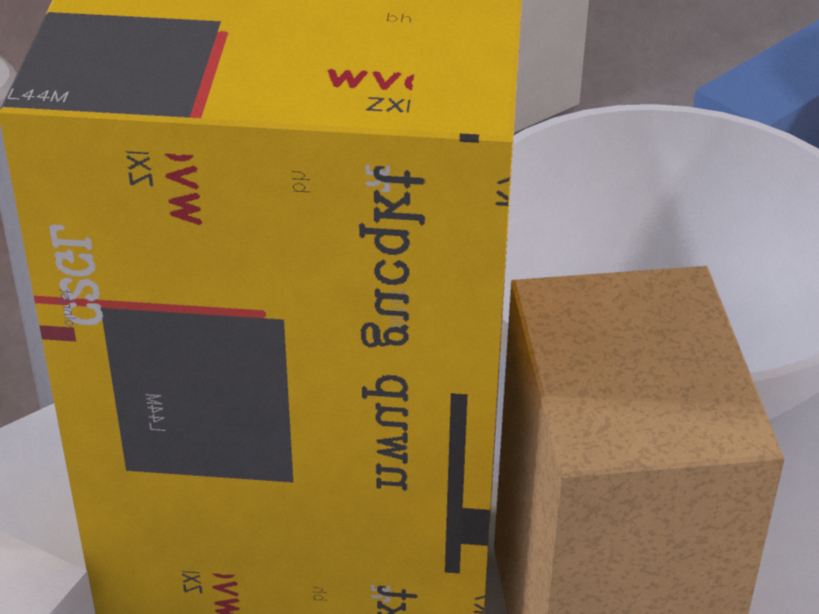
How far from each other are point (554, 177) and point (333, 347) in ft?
0.606

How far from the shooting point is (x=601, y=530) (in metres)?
0.340

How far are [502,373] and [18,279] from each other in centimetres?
112.3

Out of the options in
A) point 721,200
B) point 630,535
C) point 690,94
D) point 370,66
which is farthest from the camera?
point 690,94

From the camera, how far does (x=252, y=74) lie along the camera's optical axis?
31.7 centimetres

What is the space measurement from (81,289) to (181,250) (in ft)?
0.082

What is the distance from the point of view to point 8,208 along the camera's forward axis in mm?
1479

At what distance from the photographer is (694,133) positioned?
1.668ft

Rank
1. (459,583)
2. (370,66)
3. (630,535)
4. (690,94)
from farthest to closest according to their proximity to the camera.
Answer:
(690,94) → (459,583) → (630,535) → (370,66)

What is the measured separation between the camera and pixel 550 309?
1.197 ft

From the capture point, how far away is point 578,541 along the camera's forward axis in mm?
342

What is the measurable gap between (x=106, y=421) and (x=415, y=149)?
0.341 ft

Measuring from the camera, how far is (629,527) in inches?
13.41

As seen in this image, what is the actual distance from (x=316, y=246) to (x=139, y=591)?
0.123m

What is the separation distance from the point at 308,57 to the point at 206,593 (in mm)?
145

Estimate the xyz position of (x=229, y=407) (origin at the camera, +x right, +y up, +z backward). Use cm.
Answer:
(-3.9, -2.2, -35.5)

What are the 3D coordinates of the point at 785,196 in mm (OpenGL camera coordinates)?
(115, 34, -501)

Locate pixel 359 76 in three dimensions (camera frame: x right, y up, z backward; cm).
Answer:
(-1.0, 4.5, -31.6)

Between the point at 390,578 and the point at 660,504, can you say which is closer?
the point at 660,504

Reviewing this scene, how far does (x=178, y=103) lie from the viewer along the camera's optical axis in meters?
0.309

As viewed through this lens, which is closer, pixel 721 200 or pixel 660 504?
pixel 660 504

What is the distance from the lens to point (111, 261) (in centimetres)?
33.0
